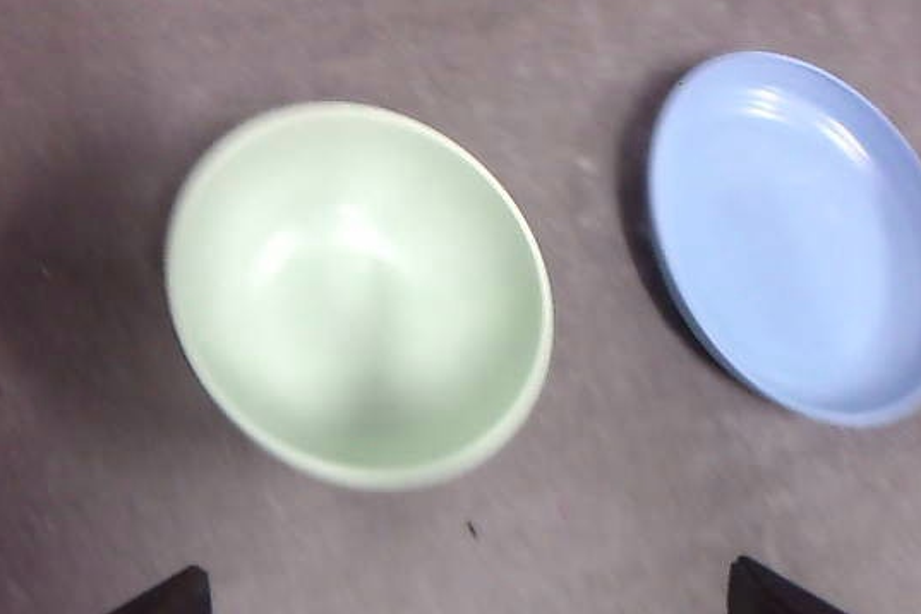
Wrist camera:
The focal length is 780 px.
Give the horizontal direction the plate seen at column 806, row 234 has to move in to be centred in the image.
Left.
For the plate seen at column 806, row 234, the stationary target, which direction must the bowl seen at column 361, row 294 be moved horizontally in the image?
Right.
